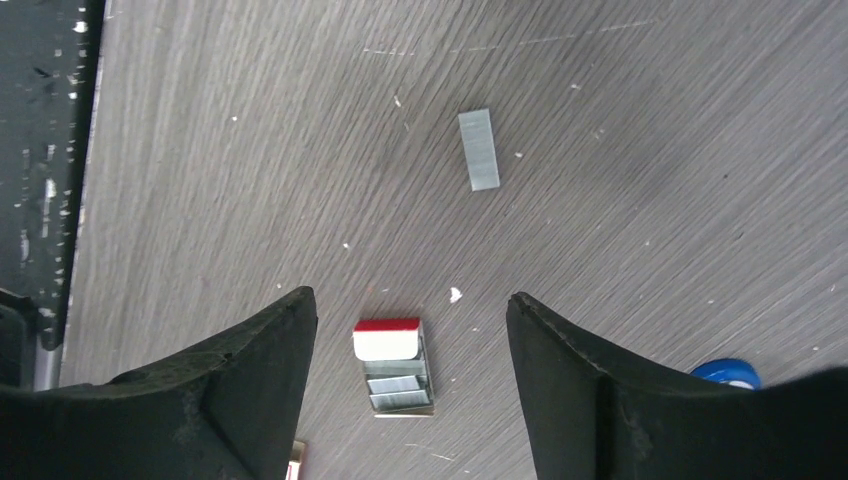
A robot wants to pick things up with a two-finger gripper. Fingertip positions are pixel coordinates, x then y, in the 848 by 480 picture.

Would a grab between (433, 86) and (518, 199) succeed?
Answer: Yes

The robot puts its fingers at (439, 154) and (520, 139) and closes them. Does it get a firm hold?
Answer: Yes

